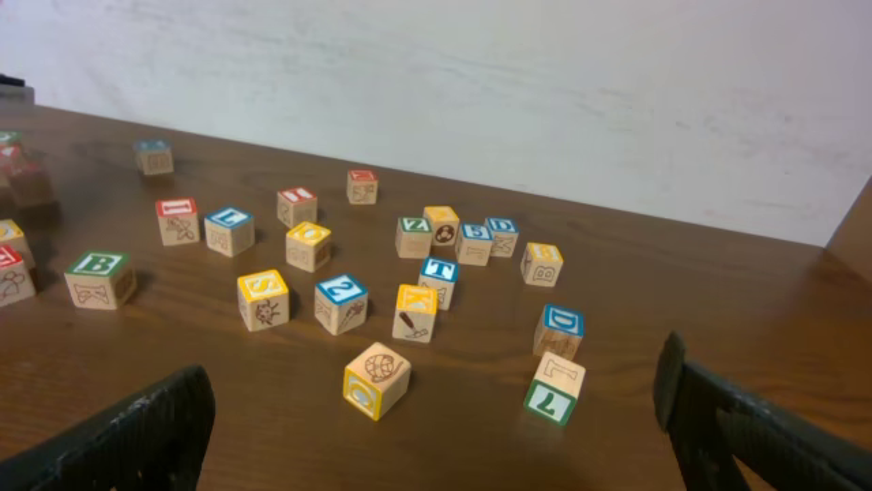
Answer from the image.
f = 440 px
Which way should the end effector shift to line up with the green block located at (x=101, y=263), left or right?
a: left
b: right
a
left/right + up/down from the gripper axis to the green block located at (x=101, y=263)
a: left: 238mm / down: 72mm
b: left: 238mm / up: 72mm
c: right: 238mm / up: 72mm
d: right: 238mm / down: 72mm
a
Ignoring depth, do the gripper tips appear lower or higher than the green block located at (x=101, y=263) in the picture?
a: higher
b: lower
b
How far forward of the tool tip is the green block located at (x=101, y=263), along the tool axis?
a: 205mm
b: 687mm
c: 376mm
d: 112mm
a
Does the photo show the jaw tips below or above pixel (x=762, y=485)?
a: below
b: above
b
